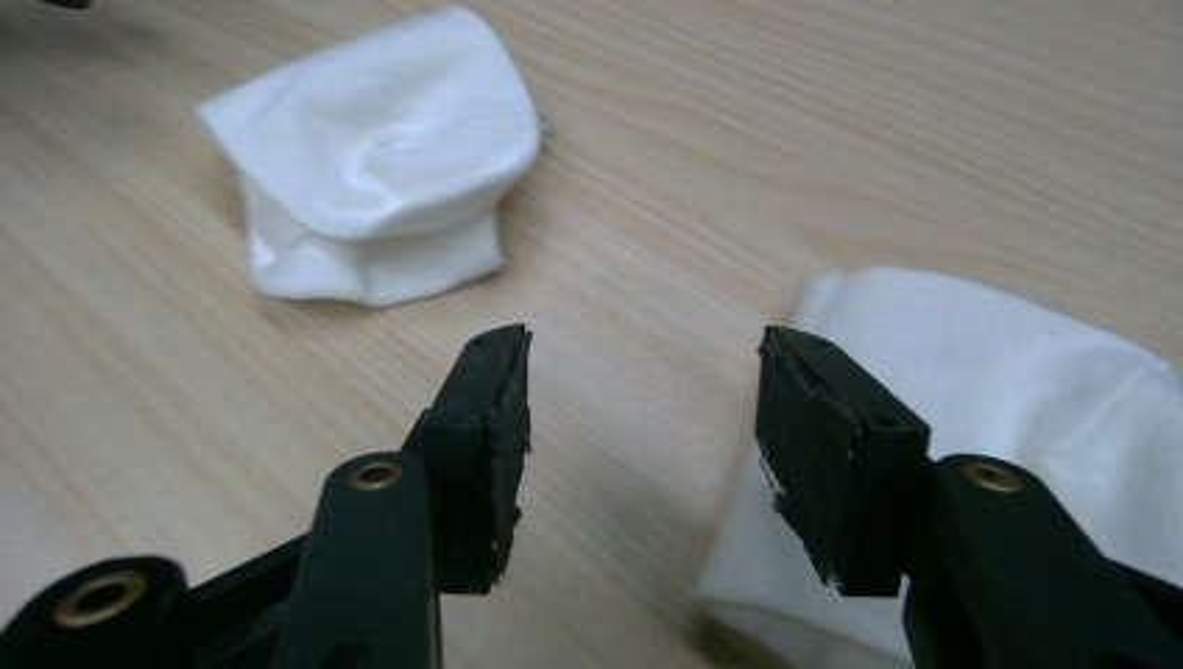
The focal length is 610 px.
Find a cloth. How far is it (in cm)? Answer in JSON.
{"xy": [380, 137], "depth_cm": 16.4}
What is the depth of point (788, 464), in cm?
8.9
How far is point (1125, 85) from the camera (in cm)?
20.7
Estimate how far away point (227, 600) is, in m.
0.062
